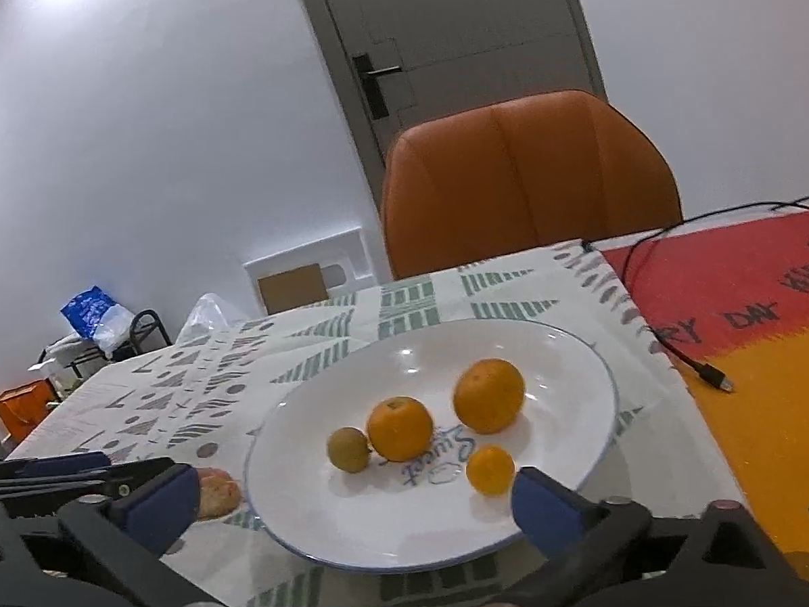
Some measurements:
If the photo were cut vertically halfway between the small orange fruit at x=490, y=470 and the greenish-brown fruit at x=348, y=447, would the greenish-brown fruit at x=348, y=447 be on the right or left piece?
left
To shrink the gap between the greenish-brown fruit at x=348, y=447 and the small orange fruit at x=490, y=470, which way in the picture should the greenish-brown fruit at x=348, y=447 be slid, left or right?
right
